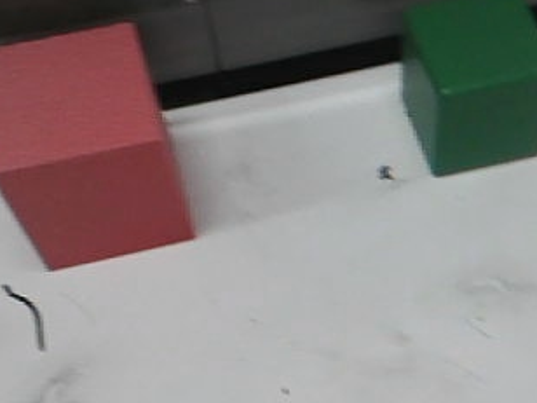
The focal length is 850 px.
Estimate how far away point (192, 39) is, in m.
0.362
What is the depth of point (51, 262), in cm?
33.3
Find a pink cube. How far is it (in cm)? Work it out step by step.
Position in the image: (81, 163)
Opposite edges: (52, 37), (104, 258)
Span in pixels = sqrt((104 - 52)**2 + (258 - 37)**2) = 227 px
Actual span ~ 8.3 cm
Distance = focal length * actual span / span in pixels = 850 * 8.3 / 227 = 31.1 cm
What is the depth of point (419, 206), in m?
0.352
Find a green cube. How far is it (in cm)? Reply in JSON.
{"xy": [480, 68], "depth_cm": 32.2}
